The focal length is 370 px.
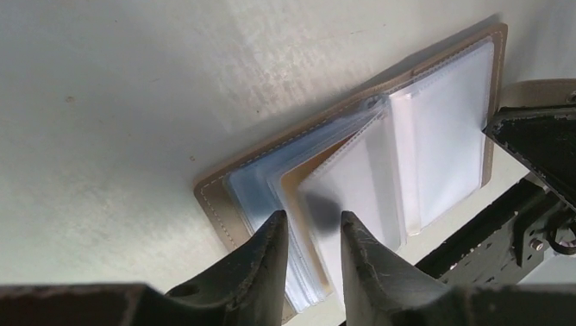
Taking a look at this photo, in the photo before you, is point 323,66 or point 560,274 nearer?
point 323,66

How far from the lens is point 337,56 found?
0.141 m

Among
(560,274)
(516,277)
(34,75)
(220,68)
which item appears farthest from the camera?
(560,274)

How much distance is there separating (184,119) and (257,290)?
0.072 metres

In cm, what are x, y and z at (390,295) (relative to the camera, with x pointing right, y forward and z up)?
(1.9, 6.5, -2.4)

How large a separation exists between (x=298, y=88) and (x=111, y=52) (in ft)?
0.204

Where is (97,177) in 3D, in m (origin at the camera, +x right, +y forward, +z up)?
(-0.061, 0.124, -0.005)

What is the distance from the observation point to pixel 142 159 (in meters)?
0.127

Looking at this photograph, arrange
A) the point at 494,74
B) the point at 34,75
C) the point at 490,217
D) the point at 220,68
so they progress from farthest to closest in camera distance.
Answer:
the point at 490,217
the point at 494,74
the point at 220,68
the point at 34,75

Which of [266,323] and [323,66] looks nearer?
[266,323]

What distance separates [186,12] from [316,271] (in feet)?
0.442

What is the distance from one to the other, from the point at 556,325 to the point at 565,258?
1.538ft

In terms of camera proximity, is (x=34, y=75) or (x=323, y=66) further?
(x=323, y=66)

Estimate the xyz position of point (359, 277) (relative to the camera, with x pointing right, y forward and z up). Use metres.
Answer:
(0.016, 0.081, -0.026)

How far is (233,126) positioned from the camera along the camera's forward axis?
0.136 metres

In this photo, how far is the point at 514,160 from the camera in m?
0.238

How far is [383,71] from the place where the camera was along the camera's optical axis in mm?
154

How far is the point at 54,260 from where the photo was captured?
0.131 m

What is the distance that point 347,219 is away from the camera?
0.429 feet

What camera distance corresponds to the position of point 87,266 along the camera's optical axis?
13.8cm

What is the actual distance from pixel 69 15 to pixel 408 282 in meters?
0.106

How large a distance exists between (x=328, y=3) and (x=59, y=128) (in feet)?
0.308

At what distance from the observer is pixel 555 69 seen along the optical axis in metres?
0.209
